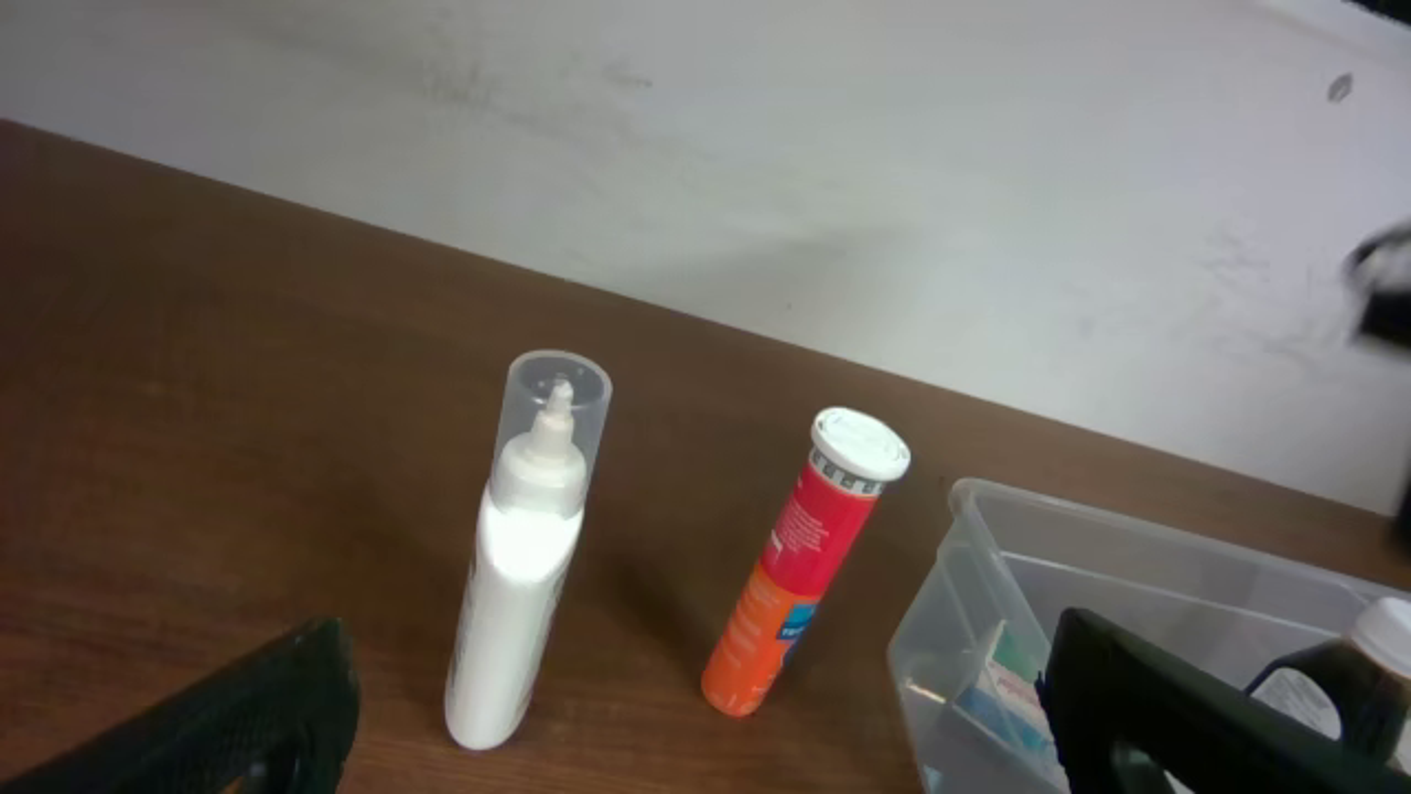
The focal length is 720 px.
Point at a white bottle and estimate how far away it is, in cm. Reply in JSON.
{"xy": [561, 387], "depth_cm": 20.1}
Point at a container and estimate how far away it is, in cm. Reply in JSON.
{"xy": [1041, 554], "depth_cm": 32.7}
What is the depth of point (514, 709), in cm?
24.5
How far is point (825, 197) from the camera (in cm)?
58.6
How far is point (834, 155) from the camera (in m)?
0.57
